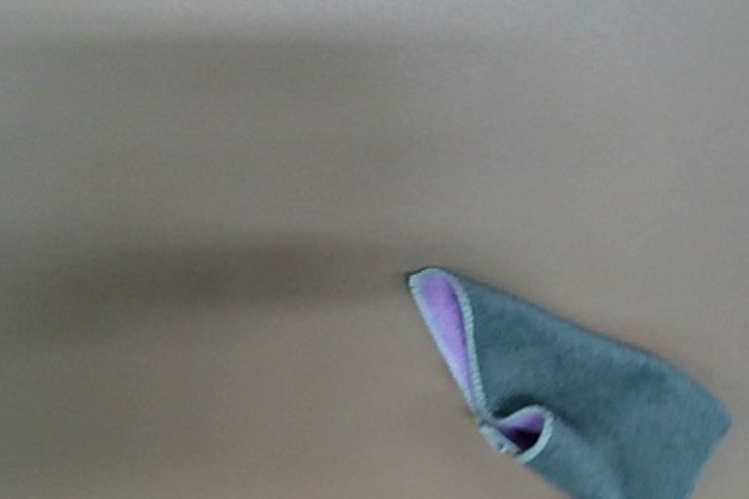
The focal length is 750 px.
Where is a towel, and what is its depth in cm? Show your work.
Position in the image: (597, 414)
Edge pixels: (502, 451), (589, 333)
Size in pixels = √((589 - 502)² + (451 - 333)²) = 147 px
Real size ≈ 8.6 cm
Depth = focal length · real size / size in pixels = 750 · 8.6 / 147 = 43.9 cm
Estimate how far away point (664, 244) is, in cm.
43.0
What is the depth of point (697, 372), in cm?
46.6
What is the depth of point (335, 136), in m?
0.386
